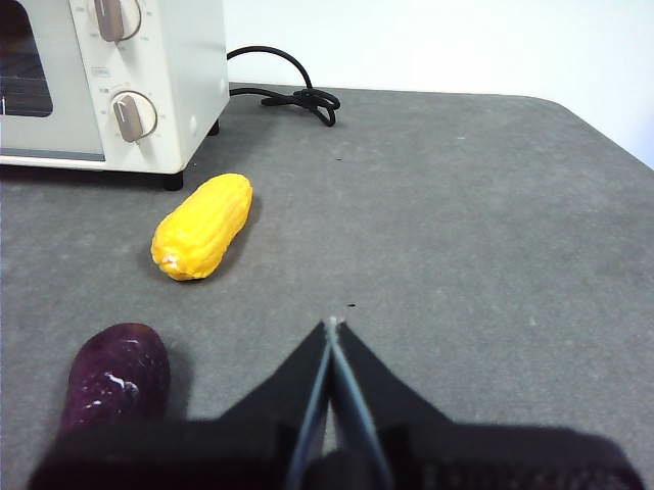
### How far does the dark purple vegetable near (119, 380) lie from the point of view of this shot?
7.9 inches

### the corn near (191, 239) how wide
1.8 inches

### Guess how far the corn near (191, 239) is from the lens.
11.9 inches

